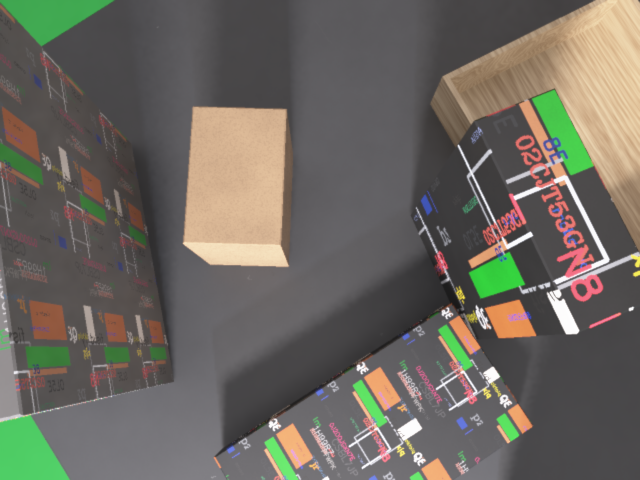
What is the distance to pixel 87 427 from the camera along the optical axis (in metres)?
0.405

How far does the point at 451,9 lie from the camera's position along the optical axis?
0.460m

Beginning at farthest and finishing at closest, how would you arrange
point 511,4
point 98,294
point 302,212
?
point 511,4 > point 302,212 > point 98,294

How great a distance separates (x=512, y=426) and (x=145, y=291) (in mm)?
246

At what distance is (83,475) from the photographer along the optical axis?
1.311ft

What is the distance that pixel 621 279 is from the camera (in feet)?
0.785

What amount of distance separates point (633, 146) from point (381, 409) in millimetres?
264

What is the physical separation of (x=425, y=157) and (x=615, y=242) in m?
0.210

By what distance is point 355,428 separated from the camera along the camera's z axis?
37.1 cm

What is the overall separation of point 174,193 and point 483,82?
0.241 meters

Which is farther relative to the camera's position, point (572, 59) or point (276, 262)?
point (572, 59)

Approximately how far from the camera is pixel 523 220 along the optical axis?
244mm

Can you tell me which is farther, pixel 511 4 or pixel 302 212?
pixel 511 4

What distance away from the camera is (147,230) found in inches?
16.90

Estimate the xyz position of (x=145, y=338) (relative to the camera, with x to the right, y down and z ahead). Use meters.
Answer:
(-0.106, 0.060, 0.365)

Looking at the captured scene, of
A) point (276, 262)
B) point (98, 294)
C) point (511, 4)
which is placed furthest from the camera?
point (511, 4)

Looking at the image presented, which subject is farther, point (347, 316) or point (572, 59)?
point (572, 59)

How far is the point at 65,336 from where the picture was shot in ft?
0.820

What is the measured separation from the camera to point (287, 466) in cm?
36.8

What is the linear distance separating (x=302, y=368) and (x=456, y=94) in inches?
8.32

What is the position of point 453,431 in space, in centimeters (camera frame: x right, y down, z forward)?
(8.2, 11.8, 37.1)

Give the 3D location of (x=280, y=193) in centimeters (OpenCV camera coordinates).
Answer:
(-2.3, -2.7, 34.5)

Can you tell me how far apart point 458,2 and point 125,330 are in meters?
0.341
